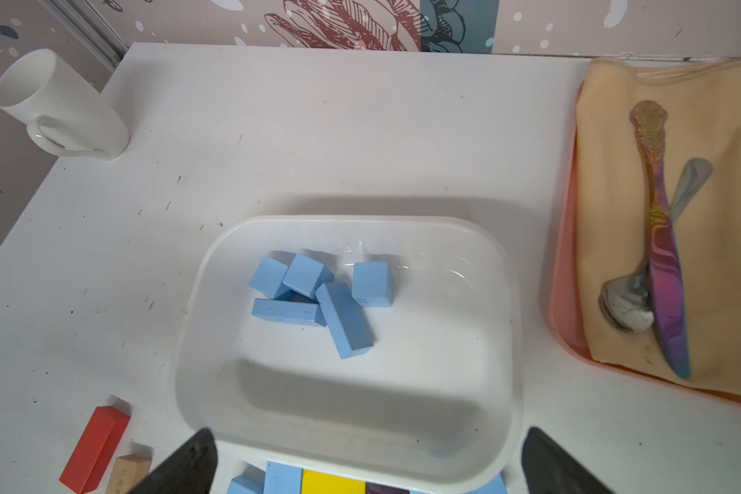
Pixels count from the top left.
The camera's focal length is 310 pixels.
- the blue block at x=343, y=313 left-right relation to gripper: left
- fingertip plane to the blue cube at x=373, y=277: 0.16 metres
- the white tray at x=406, y=415 distance from viewpoint: 0.25 metres
